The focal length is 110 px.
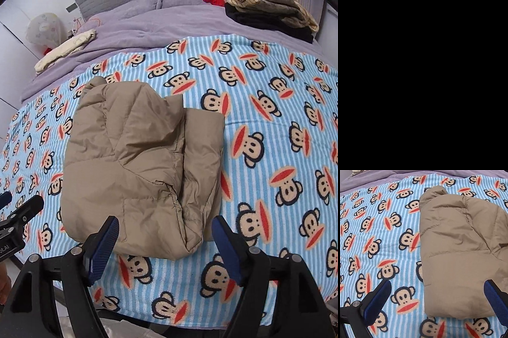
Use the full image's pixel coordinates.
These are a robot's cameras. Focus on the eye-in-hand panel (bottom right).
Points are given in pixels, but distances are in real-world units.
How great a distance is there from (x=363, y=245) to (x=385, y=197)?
250 mm

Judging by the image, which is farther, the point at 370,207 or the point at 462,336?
the point at 370,207

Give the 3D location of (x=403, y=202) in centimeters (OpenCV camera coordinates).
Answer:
(-9.0, -21.1, 43.0)

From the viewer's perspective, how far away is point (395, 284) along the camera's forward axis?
0.307m

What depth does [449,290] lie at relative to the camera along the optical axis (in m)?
0.185

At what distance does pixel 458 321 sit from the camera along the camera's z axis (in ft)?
0.796

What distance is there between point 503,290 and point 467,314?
0.281ft

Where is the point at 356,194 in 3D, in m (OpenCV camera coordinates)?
(-0.431, -0.351, 0.528)

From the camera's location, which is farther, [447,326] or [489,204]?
[447,326]

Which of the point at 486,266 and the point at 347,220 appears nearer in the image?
the point at 486,266

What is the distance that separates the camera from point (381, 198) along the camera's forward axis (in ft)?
1.519

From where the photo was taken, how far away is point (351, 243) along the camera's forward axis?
395mm

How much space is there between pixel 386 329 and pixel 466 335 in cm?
21.1

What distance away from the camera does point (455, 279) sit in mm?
189

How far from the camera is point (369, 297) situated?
0.081m

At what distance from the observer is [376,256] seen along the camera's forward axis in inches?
14.14

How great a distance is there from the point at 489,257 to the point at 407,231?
0.902ft
